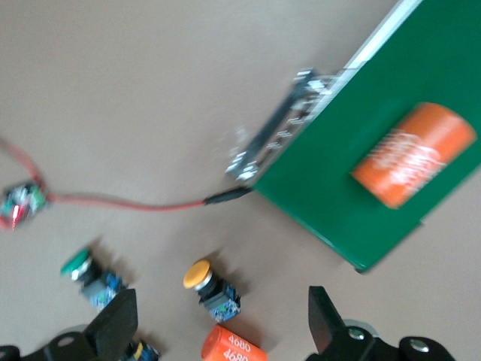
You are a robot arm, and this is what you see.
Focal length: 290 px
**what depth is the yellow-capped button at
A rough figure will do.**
approx. 36 centimetres

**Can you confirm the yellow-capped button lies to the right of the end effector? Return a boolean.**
false

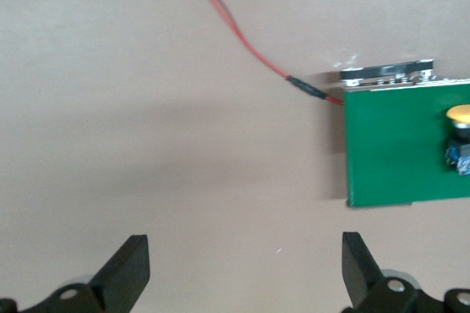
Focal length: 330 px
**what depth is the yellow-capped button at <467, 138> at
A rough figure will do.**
approx. 38 centimetres

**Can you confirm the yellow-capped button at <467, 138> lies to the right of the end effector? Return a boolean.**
true

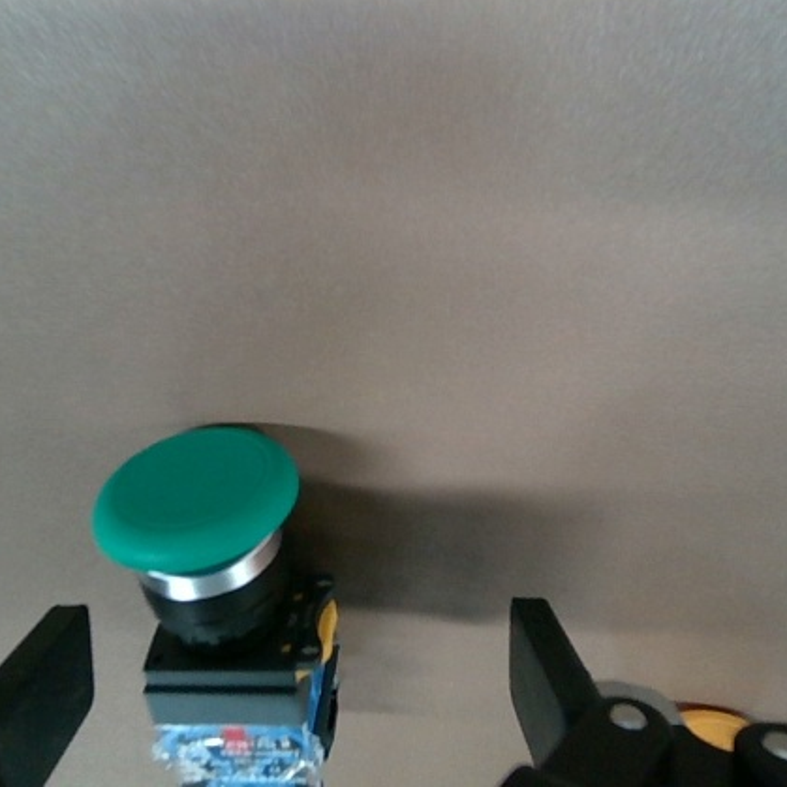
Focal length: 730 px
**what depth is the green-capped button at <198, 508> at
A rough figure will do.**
approx. 13 centimetres

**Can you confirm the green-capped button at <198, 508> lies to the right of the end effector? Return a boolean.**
false

